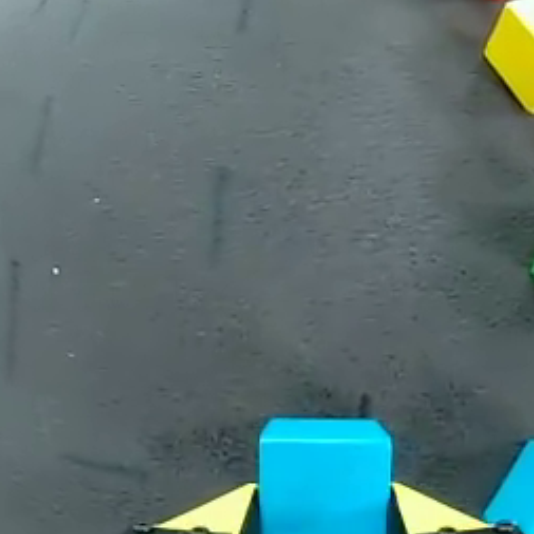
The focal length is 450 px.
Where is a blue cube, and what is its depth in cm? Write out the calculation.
Position in the image: (323, 465)
Opposite edges: (260, 486), (389, 489)
Span in the image = √((389 − 260)² + (489 − 486)²) = 129 px
Actual span ≈ 3.0 cm
Depth = focal length × actual span / span in the image = 450 × 3.0 / 129 = 10.5 cm
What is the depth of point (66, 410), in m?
0.140
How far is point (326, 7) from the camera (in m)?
0.141
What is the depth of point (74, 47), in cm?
14.9
